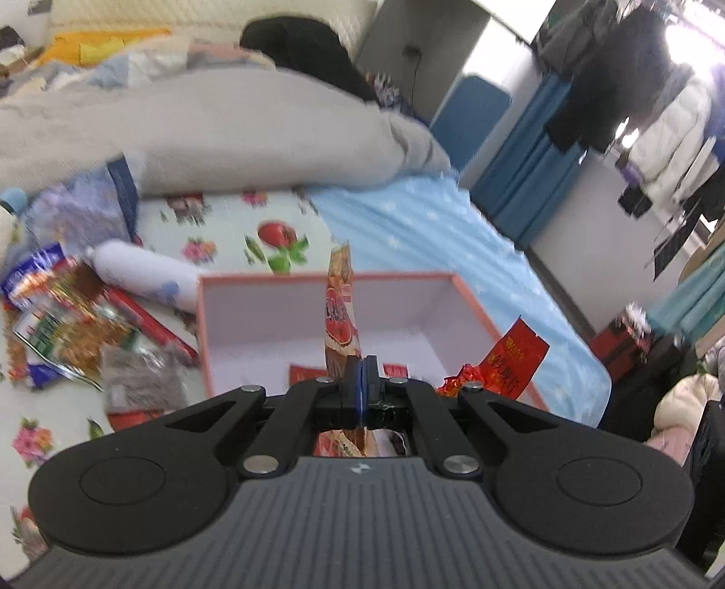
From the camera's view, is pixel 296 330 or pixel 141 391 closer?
pixel 141 391

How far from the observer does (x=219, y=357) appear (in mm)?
371

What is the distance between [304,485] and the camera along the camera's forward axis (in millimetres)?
54

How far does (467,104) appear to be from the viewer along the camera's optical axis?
1608 mm

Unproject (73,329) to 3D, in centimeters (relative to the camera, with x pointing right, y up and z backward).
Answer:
(-33.2, -5.1, -28.3)

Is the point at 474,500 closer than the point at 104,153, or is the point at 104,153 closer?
the point at 474,500

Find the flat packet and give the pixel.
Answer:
(341, 313)

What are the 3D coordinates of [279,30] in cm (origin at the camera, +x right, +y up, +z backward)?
(-27.8, 86.0, -88.8)

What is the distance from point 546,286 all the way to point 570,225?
1.562ft

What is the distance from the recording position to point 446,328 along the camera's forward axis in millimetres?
476

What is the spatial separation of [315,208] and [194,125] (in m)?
0.30

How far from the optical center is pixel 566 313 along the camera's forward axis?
6.891 ft

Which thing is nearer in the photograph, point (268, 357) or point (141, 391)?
point (141, 391)

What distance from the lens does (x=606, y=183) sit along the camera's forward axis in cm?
174.1

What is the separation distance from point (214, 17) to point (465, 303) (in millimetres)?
1787

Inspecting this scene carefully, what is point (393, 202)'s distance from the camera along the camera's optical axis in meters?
0.80

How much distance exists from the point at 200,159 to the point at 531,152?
225.9 cm

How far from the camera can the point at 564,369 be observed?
1.969 ft
